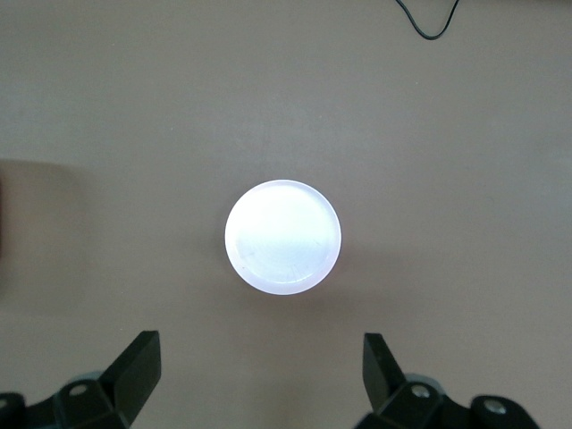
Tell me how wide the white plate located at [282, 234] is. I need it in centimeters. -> ~18.7 centimeters
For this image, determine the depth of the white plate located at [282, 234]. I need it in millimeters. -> ~569 millimeters
